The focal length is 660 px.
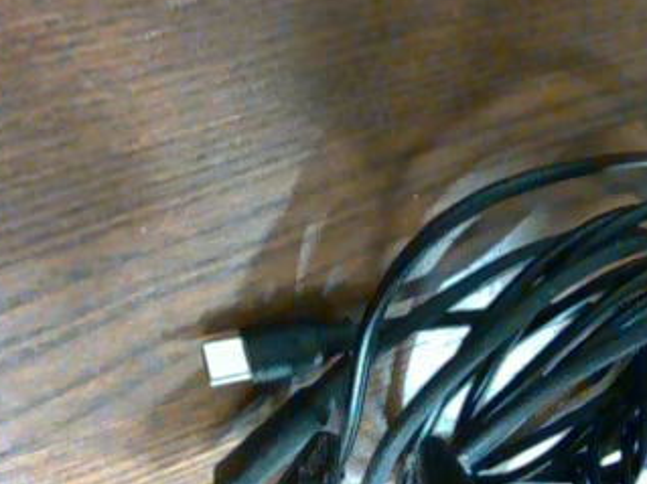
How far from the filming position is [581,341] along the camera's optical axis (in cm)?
13.3

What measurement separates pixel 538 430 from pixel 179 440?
8.4cm

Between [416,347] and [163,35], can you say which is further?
[416,347]

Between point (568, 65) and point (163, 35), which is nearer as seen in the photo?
point (163, 35)

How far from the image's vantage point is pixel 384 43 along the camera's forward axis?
4.29 inches

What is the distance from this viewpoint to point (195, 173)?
0.107 metres

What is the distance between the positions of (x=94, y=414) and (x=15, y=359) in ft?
0.058

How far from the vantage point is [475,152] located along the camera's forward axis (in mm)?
127

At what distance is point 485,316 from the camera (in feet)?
0.425

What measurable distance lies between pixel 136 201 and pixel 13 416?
4.2 cm

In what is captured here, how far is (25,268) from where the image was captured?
0.337 ft

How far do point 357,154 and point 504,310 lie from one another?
0.141ft

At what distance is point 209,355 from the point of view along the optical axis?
0.123 m

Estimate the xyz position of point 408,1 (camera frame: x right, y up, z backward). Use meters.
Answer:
(0.014, 0.040, -0.107)

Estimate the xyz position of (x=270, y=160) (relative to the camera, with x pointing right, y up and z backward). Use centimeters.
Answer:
(-0.8, 1.3, -11.1)

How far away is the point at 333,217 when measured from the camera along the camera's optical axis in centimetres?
12.1

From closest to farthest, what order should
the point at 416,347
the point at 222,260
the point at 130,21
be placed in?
the point at 130,21 → the point at 222,260 → the point at 416,347

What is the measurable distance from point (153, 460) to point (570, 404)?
0.096 m

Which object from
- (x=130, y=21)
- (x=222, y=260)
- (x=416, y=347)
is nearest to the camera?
(x=130, y=21)

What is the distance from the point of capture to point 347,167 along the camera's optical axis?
0.383ft

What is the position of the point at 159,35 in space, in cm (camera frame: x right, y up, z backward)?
(-2.3, 2.9, -9.5)

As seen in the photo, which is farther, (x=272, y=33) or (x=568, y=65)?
(x=568, y=65)
